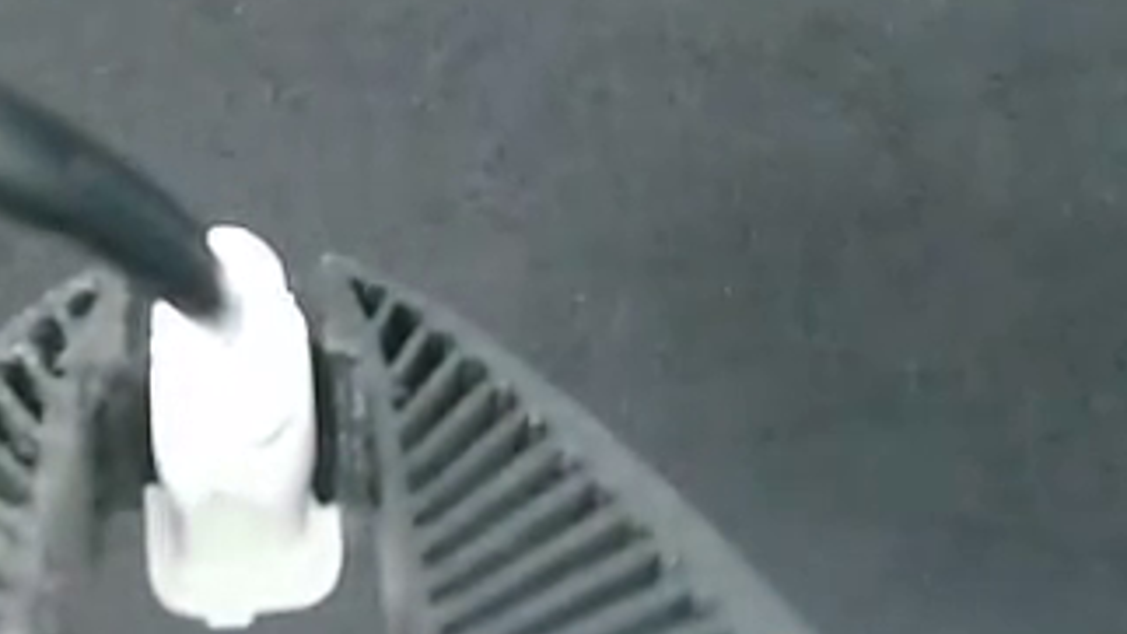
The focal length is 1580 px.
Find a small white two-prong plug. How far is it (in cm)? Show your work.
Position in the image: (232, 453)
Edge pixels: (150, 433), (318, 419)
Span in pixels = sqrt((318 - 150)^2 + (433 - 419)^2) = 169 px
True span ≈ 1.2 cm
Distance from the camera = focal length * true span / span in pixels = 1580 * 1.2 / 169 = 11.2 cm
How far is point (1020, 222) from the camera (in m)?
0.243
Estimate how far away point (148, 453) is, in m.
0.120
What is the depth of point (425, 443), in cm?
10.8
